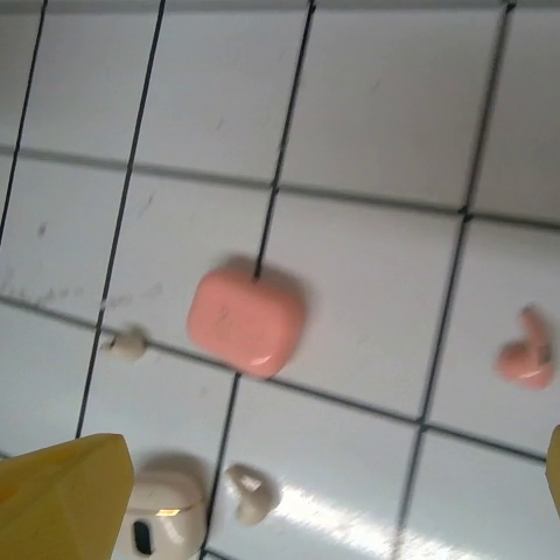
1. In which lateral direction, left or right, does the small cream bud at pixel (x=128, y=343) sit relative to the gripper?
left
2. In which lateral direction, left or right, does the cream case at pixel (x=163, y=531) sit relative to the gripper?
left
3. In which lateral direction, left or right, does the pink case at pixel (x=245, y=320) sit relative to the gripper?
left
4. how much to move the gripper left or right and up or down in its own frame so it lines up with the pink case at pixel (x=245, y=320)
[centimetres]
4.2 left / 4.3 down
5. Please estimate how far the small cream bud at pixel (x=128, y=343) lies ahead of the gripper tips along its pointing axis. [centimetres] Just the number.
15.3
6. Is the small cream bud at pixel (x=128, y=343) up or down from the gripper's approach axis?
down
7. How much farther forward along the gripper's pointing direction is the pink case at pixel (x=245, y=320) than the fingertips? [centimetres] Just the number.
12.5
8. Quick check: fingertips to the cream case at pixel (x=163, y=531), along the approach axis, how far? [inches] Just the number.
3.3
